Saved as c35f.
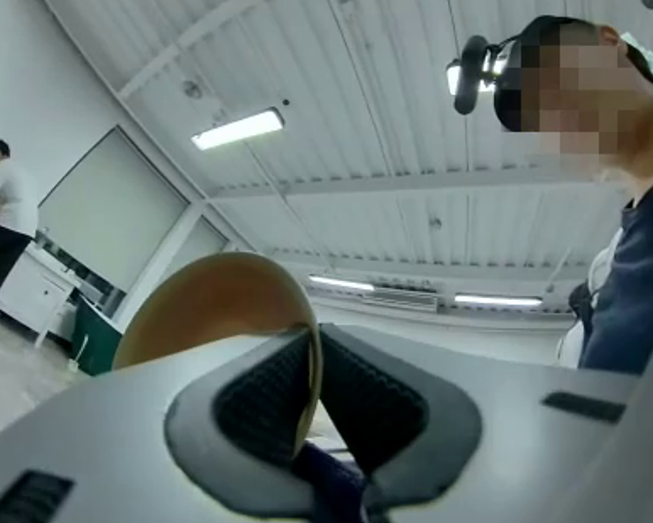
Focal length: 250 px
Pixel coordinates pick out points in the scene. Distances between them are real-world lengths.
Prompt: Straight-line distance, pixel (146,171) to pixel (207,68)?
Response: Around 1.90m.

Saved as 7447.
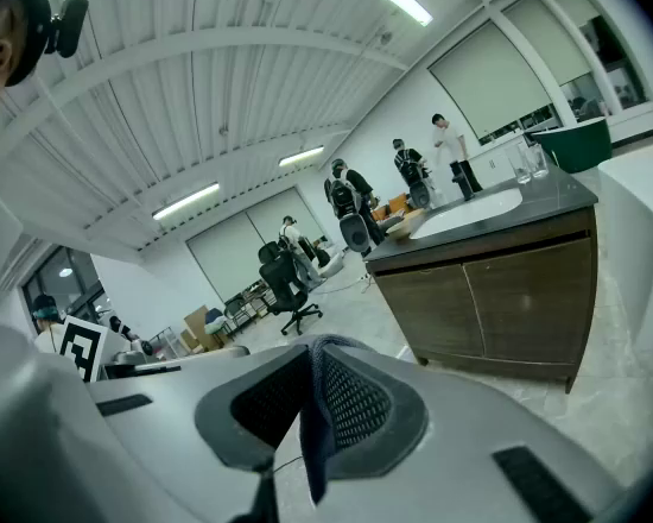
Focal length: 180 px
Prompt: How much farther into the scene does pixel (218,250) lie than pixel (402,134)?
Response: Close to 0.92m.

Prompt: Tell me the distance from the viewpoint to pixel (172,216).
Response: Looks like 2.96m.

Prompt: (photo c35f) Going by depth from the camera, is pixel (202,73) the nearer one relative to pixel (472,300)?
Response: yes

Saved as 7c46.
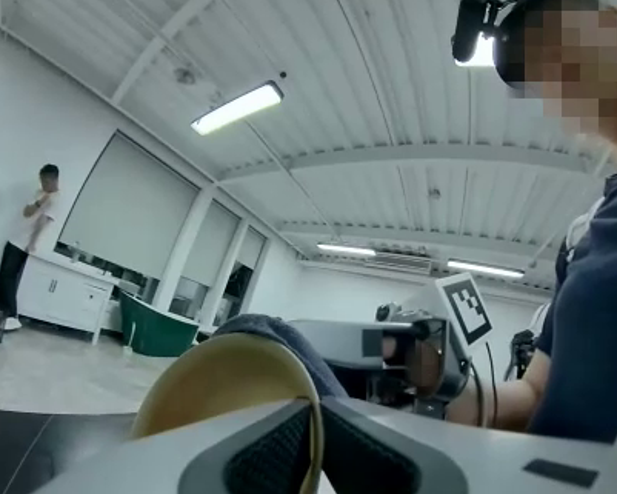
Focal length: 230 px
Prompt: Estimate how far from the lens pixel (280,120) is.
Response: Pixel (280,120) sits about 2.41m away.

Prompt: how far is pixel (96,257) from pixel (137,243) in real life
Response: Looks like 0.61m.

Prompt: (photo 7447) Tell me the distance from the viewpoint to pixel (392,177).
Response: It's roughly 3.91m from the lens.

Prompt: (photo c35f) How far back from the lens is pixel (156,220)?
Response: 3.18m from the camera.

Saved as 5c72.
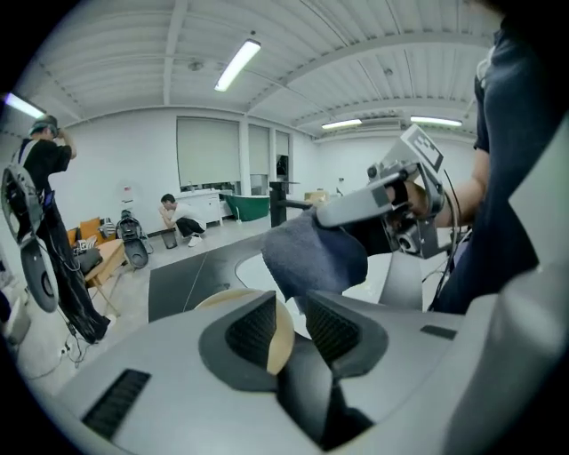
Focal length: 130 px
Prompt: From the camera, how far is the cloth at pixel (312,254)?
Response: 0.13m, roughly.

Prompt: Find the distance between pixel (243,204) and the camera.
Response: The camera is 2.90m from pixel (243,204).

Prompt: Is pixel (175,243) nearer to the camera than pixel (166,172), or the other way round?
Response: Pixel (175,243) sits closer.

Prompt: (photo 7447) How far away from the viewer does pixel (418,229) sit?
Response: It's 0.75m away.

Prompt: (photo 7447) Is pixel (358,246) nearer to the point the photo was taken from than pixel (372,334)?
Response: no

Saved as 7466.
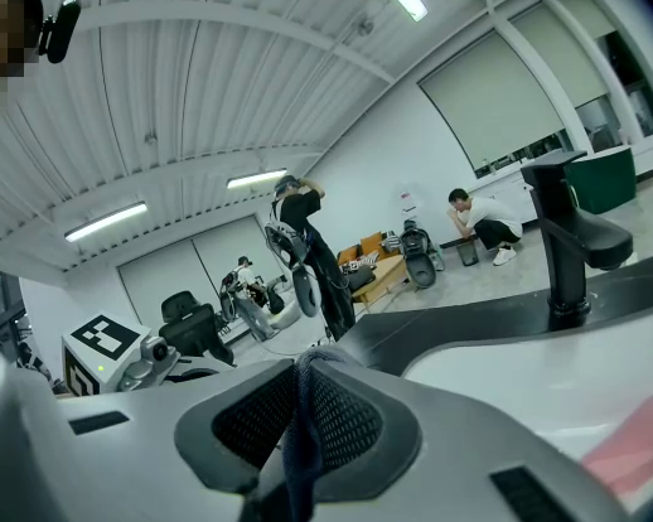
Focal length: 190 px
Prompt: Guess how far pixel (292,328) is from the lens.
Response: Approximately 2.94m.

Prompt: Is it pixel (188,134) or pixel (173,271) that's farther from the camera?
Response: Pixel (173,271), it's more distant.

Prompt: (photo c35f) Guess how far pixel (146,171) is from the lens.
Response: 2.89m or so.

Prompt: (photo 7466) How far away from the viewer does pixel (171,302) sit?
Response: About 1.23m from the camera.

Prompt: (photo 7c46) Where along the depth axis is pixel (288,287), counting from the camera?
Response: It's 5.50m away.

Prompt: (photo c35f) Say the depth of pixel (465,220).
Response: Close to 2.64m.

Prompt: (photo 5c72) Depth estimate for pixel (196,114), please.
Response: I'd say 2.19m.

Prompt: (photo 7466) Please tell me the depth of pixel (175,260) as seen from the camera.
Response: Roughly 3.37m from the viewpoint.

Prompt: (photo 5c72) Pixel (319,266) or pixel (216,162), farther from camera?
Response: It would be pixel (216,162).

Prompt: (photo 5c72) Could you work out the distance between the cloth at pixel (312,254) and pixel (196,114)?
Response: Approximately 3.94m.

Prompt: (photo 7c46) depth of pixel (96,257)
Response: 2.45m, roughly.

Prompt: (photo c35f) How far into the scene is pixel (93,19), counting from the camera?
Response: 1.29m or so.

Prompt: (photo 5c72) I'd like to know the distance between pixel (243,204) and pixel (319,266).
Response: I get 3.00m.

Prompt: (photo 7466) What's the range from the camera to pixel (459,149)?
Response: Approximately 2.38m.

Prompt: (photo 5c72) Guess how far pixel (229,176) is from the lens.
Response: Depth: 3.31m.

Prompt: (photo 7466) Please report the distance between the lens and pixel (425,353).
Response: It's roughly 0.26m from the lens.

